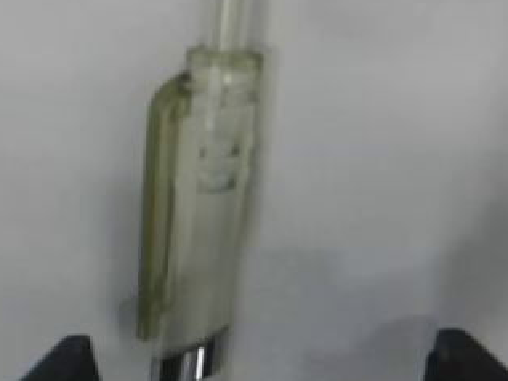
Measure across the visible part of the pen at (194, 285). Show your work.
Real size ≈ 1.6 cm
Opposite edges: (137, 282), (238, 289)
Size in the image = √((238 − 137)² + (289 − 282)²) = 101 px
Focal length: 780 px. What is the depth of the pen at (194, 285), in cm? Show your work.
Distance = focal length × real size / size in the image = 780 × 1.6 / 101 = 12.4 cm
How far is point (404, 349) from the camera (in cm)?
12.7
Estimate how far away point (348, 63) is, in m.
0.113
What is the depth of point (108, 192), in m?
0.124
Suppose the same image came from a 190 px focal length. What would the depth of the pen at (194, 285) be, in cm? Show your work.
Distance = focal length × real size / size in the image = 190 × 1.6 / 101 = 3.0 cm
